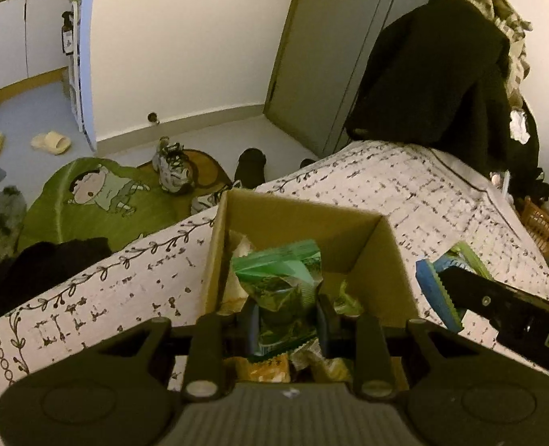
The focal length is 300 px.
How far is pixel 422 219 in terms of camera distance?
42.6 centimetres

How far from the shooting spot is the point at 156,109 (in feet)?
3.802

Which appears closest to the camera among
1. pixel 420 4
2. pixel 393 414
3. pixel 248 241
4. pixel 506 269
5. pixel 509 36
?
pixel 393 414

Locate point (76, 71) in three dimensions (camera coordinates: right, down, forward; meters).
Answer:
(-0.882, -0.670, 0.978)

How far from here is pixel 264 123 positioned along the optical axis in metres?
1.526

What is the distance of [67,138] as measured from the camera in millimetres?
1068

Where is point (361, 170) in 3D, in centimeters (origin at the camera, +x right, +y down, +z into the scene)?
(14.2, -8.8, 47.4)

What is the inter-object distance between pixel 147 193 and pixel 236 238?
843mm

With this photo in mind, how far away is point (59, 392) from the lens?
4.7 cm

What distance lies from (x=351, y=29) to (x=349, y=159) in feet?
2.998

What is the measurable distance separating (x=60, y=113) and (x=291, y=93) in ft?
4.143

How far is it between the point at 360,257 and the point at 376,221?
51 mm

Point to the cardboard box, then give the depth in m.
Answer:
(389,267), 0.252 m

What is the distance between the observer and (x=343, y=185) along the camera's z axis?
0.445 m

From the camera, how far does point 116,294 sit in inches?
10.20

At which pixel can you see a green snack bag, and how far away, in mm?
[281, 287], 131 mm

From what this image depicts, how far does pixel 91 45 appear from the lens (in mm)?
777

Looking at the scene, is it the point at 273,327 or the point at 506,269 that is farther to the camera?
the point at 506,269

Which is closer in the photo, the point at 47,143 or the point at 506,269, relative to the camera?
the point at 506,269
